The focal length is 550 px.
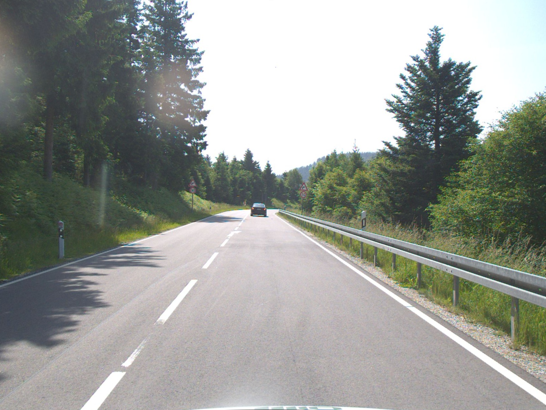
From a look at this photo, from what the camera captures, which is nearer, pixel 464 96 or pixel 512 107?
pixel 512 107

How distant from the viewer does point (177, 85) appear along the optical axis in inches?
2700

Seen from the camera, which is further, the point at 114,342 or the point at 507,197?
the point at 507,197

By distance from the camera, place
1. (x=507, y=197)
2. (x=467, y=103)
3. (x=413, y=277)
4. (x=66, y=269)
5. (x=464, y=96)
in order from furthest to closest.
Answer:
(x=464, y=96) → (x=467, y=103) → (x=507, y=197) → (x=66, y=269) → (x=413, y=277)

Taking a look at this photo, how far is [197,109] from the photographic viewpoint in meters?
65.9

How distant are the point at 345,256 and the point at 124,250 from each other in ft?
23.4

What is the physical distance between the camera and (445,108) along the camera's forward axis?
34716 mm

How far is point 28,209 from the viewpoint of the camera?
62.5 feet

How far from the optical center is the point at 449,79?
3560cm

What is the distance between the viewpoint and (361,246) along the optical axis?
17.6 meters

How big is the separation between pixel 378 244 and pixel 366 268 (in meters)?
0.94

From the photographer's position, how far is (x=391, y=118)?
3668 centimetres

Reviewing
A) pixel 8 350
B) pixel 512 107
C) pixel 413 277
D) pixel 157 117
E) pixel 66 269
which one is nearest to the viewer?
pixel 8 350

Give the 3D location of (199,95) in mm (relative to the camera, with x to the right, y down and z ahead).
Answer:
(-8876, -12515, 66168)

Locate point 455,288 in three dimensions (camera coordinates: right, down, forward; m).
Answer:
(3.03, 1.32, 9.20)

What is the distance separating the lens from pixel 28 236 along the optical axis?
57.4 feet

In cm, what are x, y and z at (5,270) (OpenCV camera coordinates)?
(-584, 137, 1200)

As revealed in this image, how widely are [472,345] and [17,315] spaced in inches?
230

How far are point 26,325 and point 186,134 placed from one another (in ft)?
200

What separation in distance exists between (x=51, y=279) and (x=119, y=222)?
17961 mm

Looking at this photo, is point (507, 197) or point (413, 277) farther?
point (507, 197)

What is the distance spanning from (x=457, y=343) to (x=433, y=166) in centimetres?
2915

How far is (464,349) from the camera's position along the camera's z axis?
5967 millimetres
